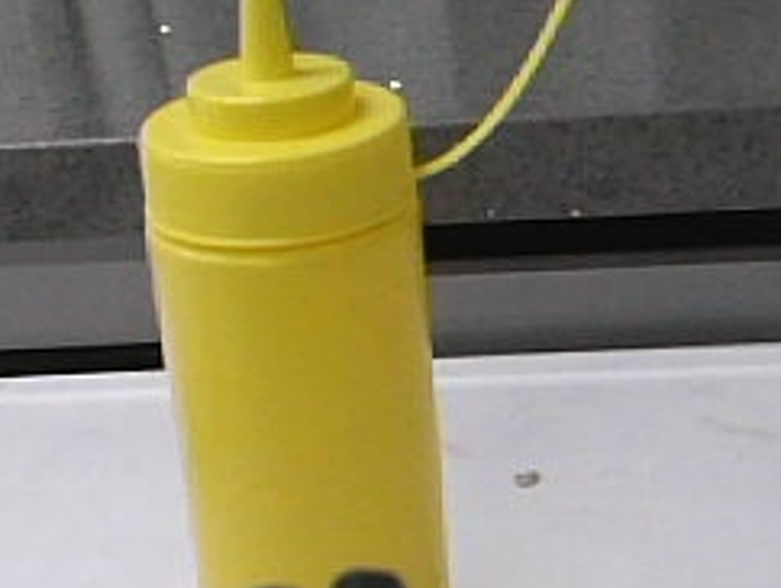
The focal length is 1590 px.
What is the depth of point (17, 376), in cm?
63.6
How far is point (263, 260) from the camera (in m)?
0.33
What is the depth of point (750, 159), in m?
0.55
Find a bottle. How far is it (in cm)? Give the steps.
Position in the image: (282, 205)
Opposite edges: (159, 318), (422, 293)
Span in the image = √((422 - 159)² + (318 - 293)²) = 264 px
True span ≈ 5.9 cm
Depth = focal length × true span / span in the image = 1590 × 5.9 / 264 = 35.5 cm
